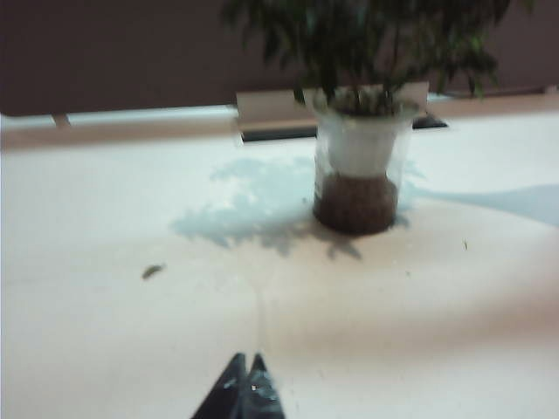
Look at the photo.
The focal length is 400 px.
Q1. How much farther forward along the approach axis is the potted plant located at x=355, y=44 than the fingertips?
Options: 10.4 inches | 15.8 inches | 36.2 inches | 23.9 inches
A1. 10.4 inches

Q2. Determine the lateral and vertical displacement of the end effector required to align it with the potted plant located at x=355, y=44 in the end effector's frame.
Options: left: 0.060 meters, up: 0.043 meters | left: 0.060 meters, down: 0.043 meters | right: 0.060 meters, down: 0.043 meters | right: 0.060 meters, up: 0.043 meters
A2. right: 0.060 meters, up: 0.043 meters

